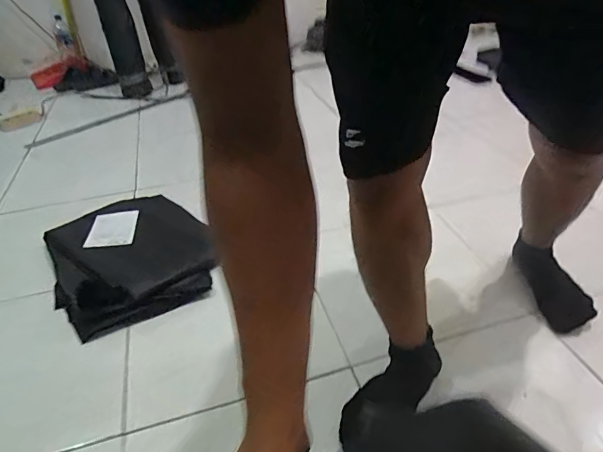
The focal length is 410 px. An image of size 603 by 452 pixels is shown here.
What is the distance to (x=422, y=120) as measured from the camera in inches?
19.70

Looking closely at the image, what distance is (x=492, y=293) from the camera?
0.874 metres

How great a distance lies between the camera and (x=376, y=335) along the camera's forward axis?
77.1 cm

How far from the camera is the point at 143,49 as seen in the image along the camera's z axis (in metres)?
2.024

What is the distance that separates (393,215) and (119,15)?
1922mm

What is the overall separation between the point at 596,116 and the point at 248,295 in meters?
0.508

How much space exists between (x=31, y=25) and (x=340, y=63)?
2495 mm

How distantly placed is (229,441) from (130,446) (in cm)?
15.7

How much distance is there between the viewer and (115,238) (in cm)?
100.8

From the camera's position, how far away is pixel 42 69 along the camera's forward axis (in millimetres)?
2272

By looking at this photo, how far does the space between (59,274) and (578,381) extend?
1052mm

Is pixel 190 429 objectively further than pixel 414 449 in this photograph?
Yes

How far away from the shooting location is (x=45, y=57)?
229.6cm

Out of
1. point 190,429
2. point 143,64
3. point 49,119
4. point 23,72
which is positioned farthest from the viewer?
point 23,72

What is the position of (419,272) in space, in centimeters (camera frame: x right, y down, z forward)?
(16.9, 6.6, 59.3)

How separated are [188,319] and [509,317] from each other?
650 millimetres

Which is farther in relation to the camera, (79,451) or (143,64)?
(143,64)

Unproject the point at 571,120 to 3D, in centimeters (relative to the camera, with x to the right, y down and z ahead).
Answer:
(35.9, -14.0, 54.9)

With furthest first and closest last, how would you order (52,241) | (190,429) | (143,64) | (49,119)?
(143,64), (49,119), (52,241), (190,429)

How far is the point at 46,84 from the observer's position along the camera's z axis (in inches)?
89.93

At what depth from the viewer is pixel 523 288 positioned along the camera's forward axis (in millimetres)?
872

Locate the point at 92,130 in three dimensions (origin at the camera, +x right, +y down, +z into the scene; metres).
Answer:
(-0.859, -0.393, 1.698)

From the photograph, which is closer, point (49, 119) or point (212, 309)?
point (212, 309)
